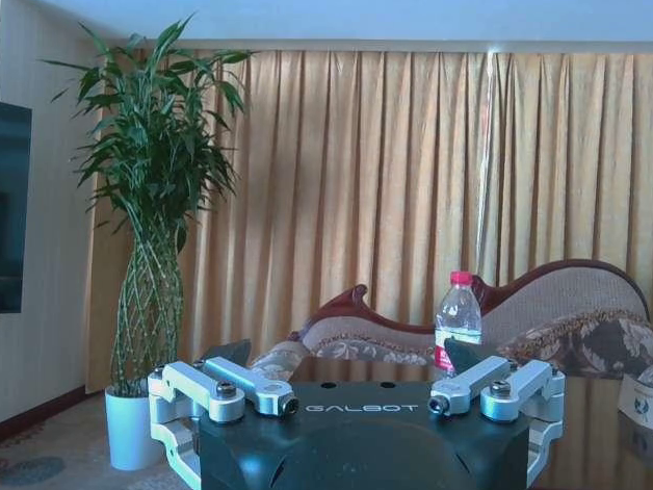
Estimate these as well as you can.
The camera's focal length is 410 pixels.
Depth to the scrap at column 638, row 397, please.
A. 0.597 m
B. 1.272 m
A
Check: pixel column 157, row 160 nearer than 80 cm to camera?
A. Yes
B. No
B
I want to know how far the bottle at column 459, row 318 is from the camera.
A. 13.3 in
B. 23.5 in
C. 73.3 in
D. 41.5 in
B
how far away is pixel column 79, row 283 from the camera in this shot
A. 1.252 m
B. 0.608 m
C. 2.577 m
C
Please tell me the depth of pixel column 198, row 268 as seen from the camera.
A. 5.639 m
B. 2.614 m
B
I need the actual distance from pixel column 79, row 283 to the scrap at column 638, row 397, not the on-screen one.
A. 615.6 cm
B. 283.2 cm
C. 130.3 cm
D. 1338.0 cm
B
